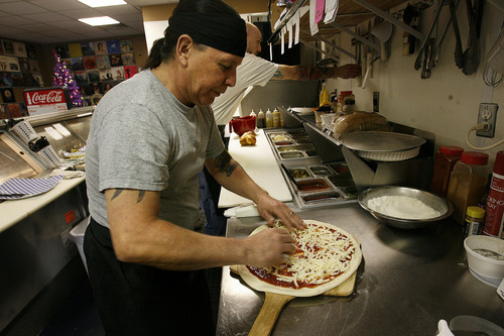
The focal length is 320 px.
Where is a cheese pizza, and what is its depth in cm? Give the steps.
Location: (308, 261)
Opposite edges: (247, 283), (358, 244)
Span in pixels = √((358 - 247)² + (283 - 244)²) = 118 px
Actual span ≈ 35.2 cm
Depth = focal length · actual span / span in pixels = 320 · 35.2 / 118 = 95.5 cm
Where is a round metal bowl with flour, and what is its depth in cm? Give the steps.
Location: (406, 197)
Opposite edges: (359, 200), (452, 212)
Span in pixels = √((452 - 359)² + (212 - 200)²) = 94 px
Actual span ≈ 33.2 cm
Depth = focal length · actual span / span in pixels = 320 · 33.2 / 94 = 113.0 cm
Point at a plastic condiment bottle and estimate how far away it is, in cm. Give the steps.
Location: (467, 183)
Opposite edges: (456, 221), (477, 151)
Span in pixels = √((477 - 456)² + (221 - 151)²) = 73 px
Actual span ≈ 23.7 cm
Depth = focal length · actual span / span in pixels = 320 · 23.7 / 73 = 103.9 cm
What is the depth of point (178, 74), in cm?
92.7
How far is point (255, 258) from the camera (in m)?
0.89
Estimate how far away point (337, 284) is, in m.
0.88
